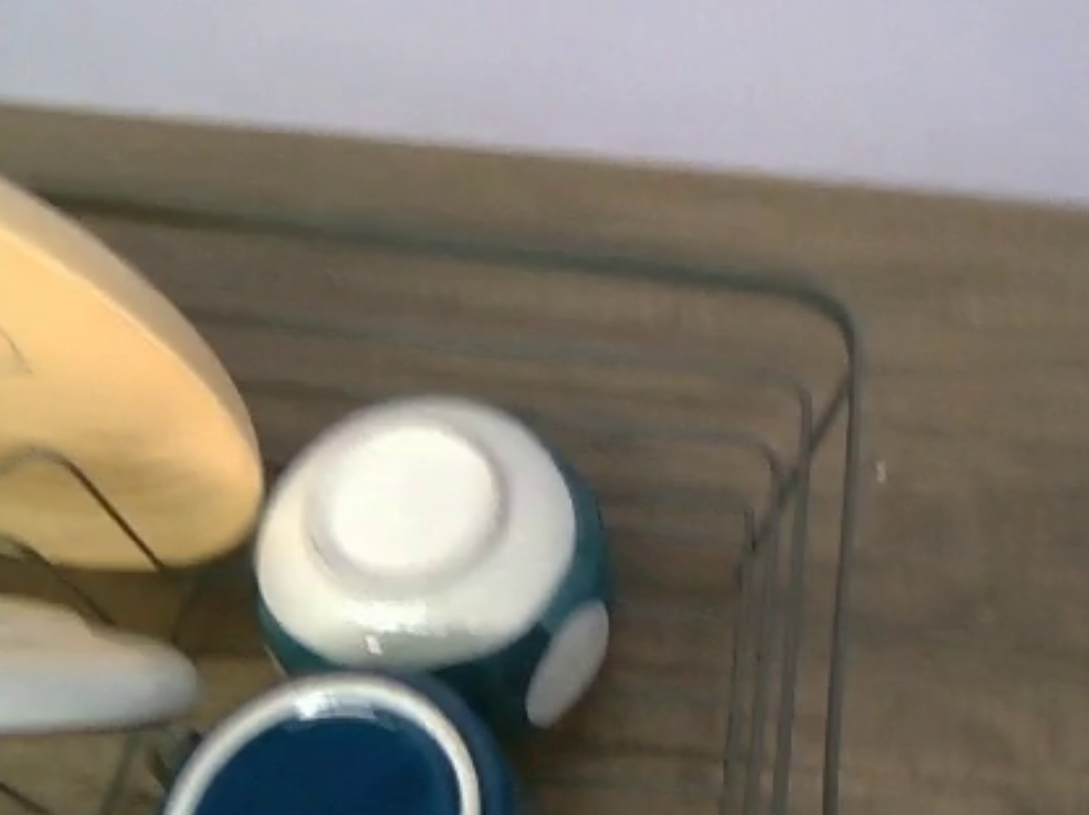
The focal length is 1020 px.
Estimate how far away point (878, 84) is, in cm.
43.9
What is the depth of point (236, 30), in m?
0.45
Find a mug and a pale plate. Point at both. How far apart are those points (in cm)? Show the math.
Mug: at (429, 542), depth ≈ 28.7 cm
Pale plate: at (1, 338), depth ≈ 28.9 cm
Gap across the image ≈ 13.7 cm
Depth gap = 28.9 - 28.7 = 0.2 cm
Straight-line distance = √(gap across the image² + depth gap²) = √(13.7² + 0.2²) = 13.7 cm
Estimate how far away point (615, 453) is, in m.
0.40
